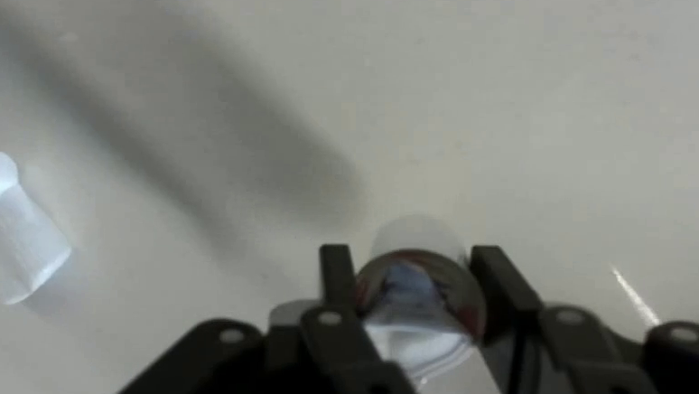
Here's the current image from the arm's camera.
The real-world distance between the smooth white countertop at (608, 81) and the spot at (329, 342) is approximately 11.5 cm.
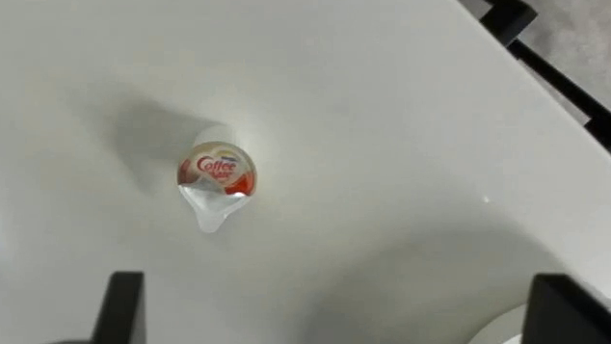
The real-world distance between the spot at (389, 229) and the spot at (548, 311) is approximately 21.0 cm.
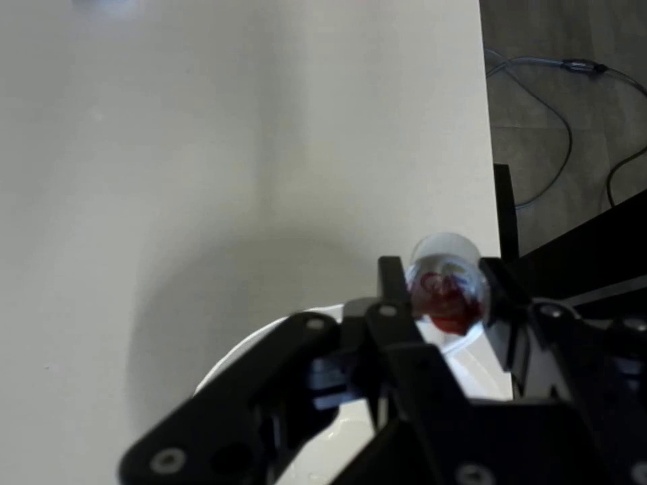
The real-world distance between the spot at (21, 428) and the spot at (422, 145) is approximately 26.9 cm.
